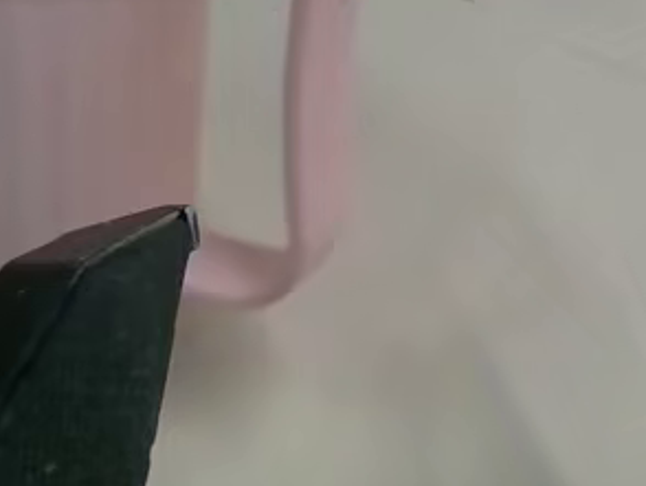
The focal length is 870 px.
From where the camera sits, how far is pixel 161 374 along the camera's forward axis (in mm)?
94

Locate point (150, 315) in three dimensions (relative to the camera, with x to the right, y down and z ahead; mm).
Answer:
(-17, 7, 91)

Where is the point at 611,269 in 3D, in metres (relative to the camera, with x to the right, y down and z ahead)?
(0.065, 0.006, 0.190)

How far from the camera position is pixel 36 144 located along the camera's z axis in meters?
0.127

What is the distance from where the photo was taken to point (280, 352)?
0.541 ft

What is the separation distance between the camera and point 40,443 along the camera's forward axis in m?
0.069

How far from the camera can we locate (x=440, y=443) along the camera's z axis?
0.151 m

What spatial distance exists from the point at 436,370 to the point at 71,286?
0.100m

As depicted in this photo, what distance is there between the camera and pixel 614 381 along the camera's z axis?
0.163m

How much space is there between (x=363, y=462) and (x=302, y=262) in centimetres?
3.7

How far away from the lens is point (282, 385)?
0.521 ft

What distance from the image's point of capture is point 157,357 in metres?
0.092

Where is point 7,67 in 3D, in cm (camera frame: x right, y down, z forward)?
(-4.1, -2.3, 12.0)

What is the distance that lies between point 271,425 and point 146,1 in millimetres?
72

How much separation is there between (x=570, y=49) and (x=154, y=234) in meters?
0.221

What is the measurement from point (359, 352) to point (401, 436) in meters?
0.020

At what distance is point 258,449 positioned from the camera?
0.148 meters
